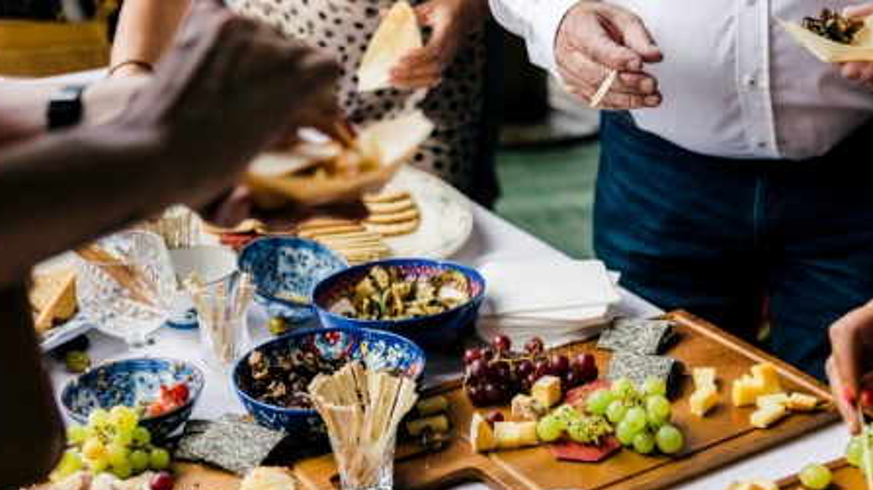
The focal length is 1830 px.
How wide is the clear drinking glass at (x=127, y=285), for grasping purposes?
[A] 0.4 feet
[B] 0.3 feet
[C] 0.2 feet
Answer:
[B] 0.3 feet
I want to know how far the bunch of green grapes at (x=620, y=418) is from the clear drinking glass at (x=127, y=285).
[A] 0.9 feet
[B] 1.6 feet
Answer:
[B] 1.6 feet
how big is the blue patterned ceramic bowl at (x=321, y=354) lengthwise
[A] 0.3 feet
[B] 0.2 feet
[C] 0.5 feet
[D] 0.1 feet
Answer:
[C] 0.5 feet
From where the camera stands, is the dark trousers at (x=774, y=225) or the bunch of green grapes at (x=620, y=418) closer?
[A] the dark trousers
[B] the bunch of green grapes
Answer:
[B] the bunch of green grapes
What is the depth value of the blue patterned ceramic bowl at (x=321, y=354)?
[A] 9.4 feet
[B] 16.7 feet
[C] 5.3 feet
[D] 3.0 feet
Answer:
[C] 5.3 feet
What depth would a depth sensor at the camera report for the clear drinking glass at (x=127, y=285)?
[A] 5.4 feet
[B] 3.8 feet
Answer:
[A] 5.4 feet
